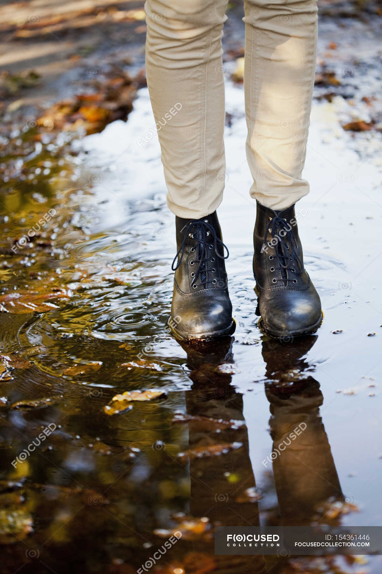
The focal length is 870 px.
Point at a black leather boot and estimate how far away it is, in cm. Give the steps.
Position in the image: (283, 276)
Edge pixels: (269, 209), (293, 336)
Size in the image = √((293 - 269)² + (336 - 209)²) = 129 px
True size ≈ 20.3 cm
Depth = focal length × true size / size in the image = 870 × 20.3 / 129 = 136.9 cm
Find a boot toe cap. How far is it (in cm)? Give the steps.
Position in the image: (293, 314)
Edge pixels: (263, 322), (321, 307)
Size in the image = √((321 - 263)² + (322 - 307)²) = 60 px
True size ≈ 9.1 cm
Depth = focal length × true size / size in the image = 870 × 9.1 / 60 = 131.9 cm
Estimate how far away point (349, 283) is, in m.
1.457
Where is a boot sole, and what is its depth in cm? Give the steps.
Position in the image: (291, 333)
Edge pixels: (258, 321), (315, 332)
Size in the image = √((315 - 258)² + (332 - 321)²) = 58 px
True size ≈ 8.9 cm
Depth = focal length × true size / size in the image = 870 × 8.9 / 58 = 133.5 cm
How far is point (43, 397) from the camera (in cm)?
127.0
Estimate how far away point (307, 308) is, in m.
1.344
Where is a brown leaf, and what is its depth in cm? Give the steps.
Position in the image: (207, 422)
Edge pixels: (172, 419), (244, 426)
Size in the image = √((244 - 172)² + (426 - 419)²) = 72 px
True size ≈ 9.9 cm
Depth = focal length × true size / size in the image = 870 × 9.9 / 72 = 119.6 cm
